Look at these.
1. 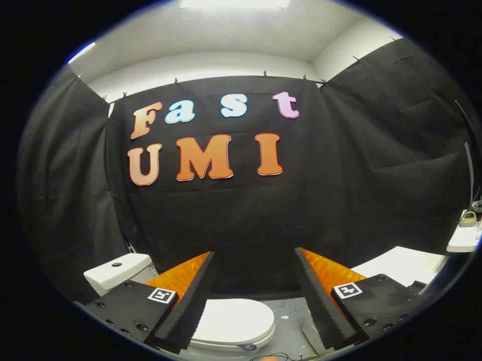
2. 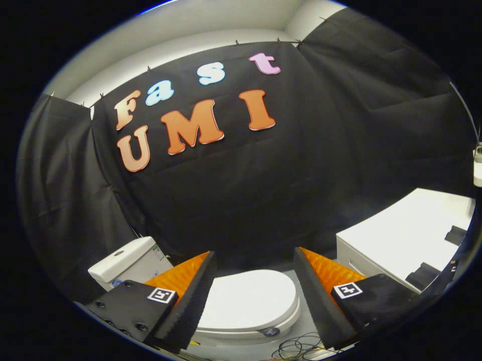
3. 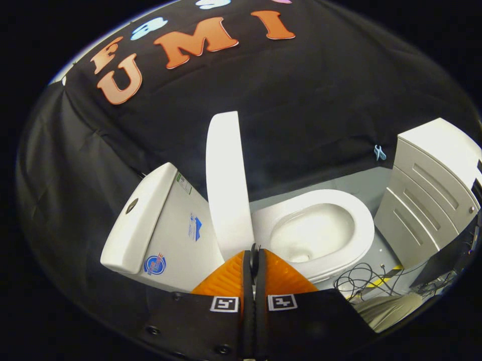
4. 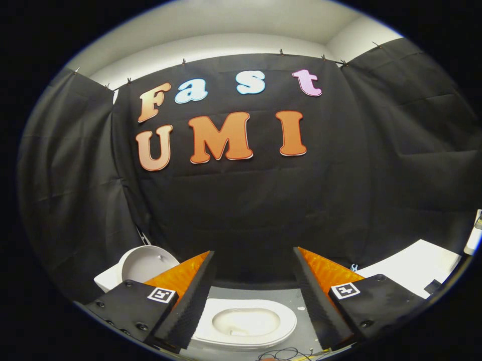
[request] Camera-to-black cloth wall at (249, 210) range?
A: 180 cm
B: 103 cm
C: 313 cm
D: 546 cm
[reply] B
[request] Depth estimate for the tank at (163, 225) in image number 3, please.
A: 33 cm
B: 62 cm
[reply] A
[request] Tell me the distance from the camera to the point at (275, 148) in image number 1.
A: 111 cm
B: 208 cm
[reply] A
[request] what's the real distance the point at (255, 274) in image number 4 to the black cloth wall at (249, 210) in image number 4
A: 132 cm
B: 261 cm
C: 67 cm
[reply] C
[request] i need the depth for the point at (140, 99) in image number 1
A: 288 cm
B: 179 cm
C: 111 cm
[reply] C
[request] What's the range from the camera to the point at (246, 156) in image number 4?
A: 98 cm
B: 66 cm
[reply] A
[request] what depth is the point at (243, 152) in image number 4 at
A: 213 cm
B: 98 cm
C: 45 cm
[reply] B
